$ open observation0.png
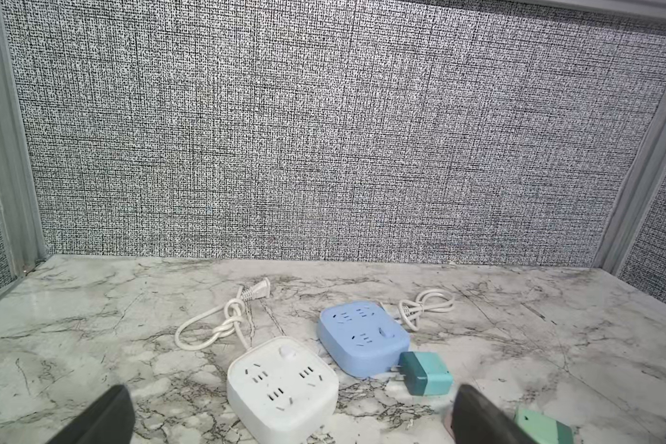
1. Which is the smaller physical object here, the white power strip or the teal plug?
The teal plug
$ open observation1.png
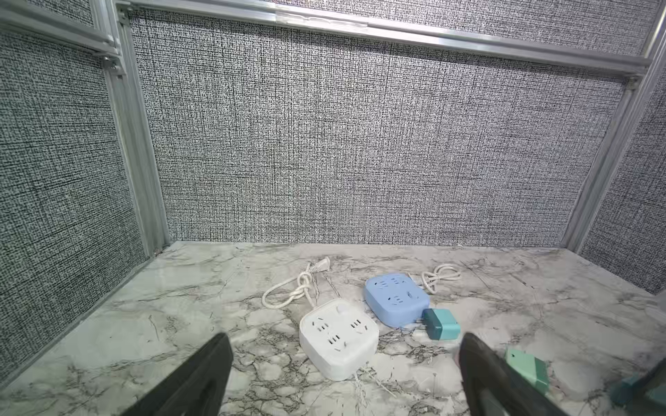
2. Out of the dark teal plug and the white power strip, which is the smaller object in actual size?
The dark teal plug
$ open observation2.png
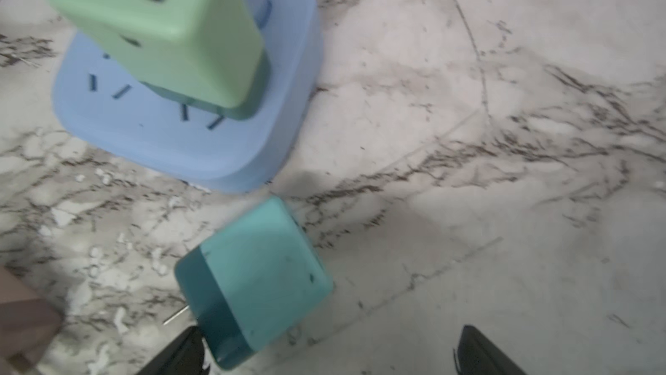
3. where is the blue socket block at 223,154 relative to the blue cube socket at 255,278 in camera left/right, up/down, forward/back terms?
1.4 centimetres left, 4.0 centimetres up and 0.9 centimetres forward
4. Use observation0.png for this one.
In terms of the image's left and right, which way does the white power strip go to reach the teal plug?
Right
